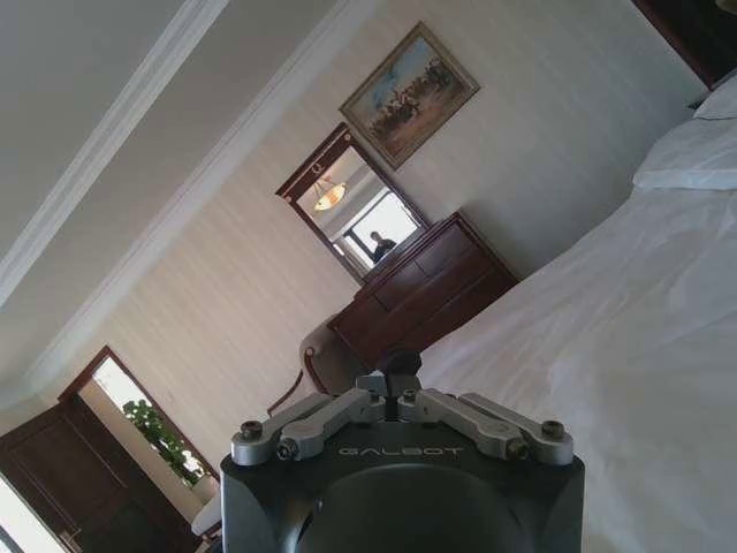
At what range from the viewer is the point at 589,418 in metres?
0.504

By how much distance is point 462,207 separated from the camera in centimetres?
319.3

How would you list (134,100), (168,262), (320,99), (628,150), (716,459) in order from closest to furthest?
1. (716,459)
2. (134,100)
3. (628,150)
4. (320,99)
5. (168,262)

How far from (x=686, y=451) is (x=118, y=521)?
4987mm

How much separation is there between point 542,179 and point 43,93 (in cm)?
289.9

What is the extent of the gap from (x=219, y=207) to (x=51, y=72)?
5.408ft

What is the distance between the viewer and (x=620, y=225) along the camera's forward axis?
3.558 feet

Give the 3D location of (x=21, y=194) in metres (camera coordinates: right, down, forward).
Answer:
(-1.987, -0.503, 2.601)

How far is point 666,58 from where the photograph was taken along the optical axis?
270.7 cm

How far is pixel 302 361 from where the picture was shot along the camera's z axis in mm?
2920

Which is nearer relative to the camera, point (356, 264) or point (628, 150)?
point (628, 150)

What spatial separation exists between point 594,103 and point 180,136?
2727 millimetres

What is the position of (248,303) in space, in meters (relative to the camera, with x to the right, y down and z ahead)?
(-0.961, 0.194, 3.782)

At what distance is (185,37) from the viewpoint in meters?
2.411

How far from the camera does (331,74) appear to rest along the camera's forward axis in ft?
10.624

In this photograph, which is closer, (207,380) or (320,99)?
(320,99)

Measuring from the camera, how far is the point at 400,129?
125.45 inches

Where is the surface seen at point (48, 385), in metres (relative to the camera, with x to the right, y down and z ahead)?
(-3.165, 1.059, 4.510)

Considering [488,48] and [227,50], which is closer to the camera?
[227,50]

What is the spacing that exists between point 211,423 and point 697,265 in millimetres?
4189

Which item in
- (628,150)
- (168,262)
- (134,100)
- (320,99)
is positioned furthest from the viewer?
(168,262)

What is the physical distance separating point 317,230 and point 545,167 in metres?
1.667

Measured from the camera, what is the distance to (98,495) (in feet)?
13.646
